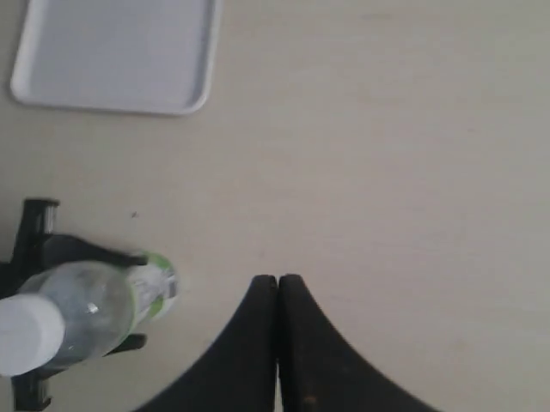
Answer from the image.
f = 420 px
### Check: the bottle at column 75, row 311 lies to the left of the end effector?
Yes.

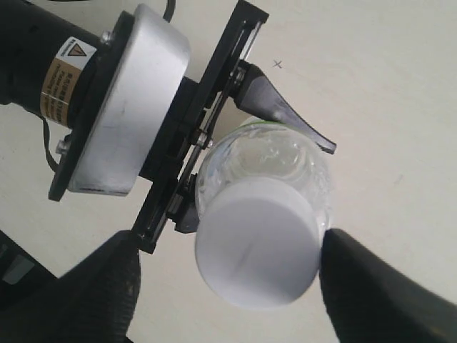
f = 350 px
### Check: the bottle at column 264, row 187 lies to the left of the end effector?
No.

